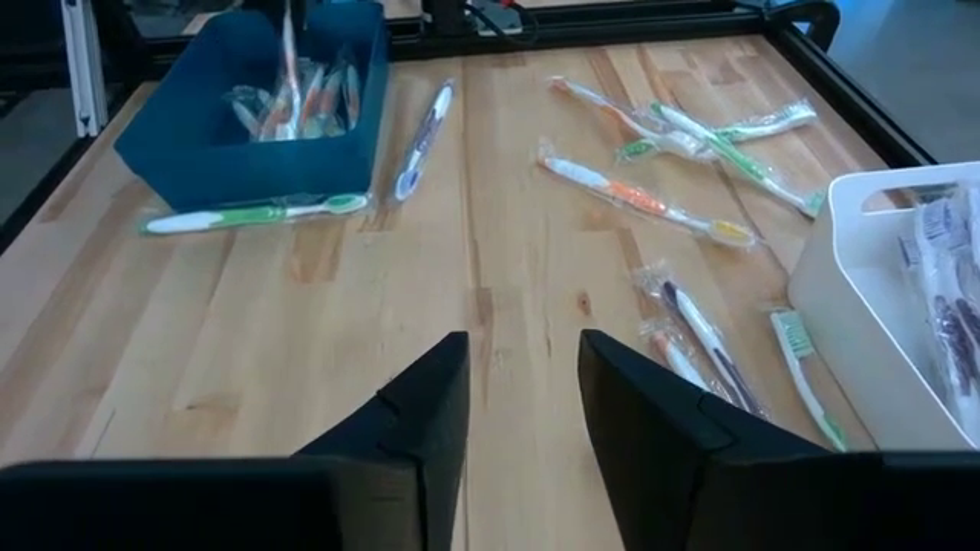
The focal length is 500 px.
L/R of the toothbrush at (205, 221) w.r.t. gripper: Left
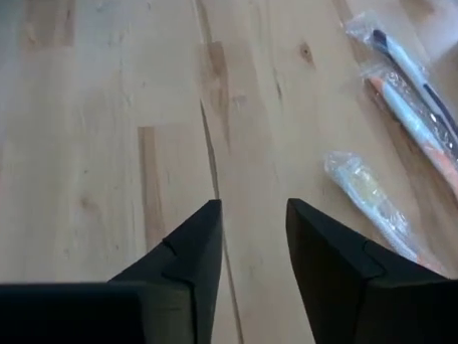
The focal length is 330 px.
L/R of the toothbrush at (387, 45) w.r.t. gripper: Right
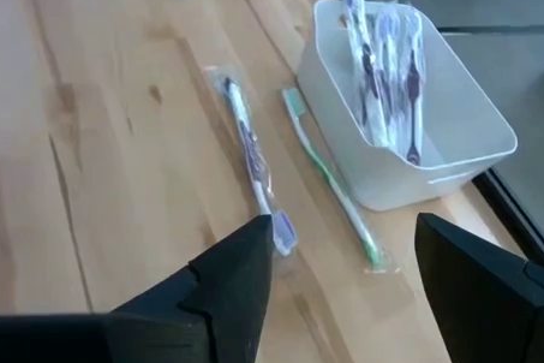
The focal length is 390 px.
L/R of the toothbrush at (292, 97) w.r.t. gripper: Left
